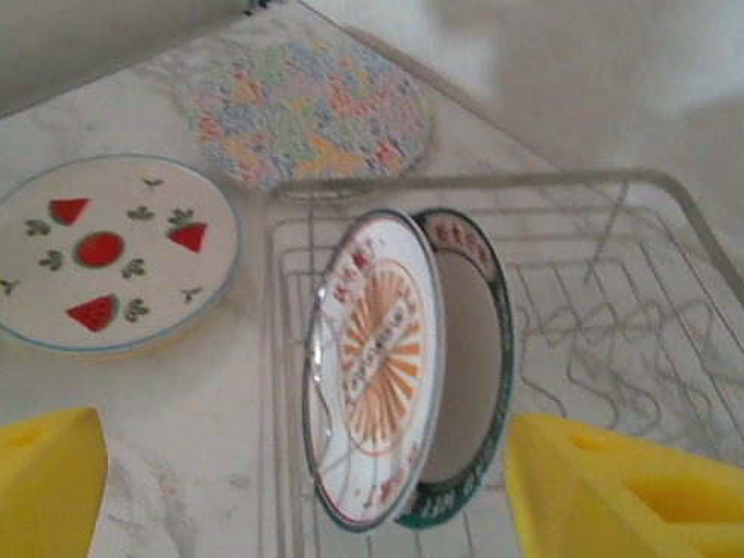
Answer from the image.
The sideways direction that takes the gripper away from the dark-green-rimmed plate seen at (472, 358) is left.
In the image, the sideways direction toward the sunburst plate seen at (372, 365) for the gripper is right.
